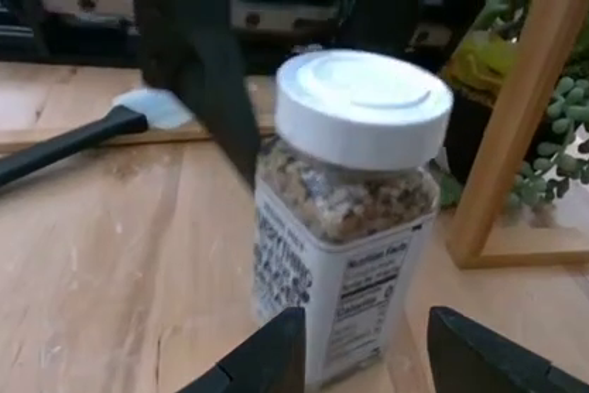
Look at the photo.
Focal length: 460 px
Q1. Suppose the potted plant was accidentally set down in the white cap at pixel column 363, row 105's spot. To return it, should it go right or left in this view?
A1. Right.

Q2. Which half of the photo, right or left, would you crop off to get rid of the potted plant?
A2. Right.

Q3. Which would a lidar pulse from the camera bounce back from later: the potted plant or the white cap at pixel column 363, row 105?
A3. The potted plant.

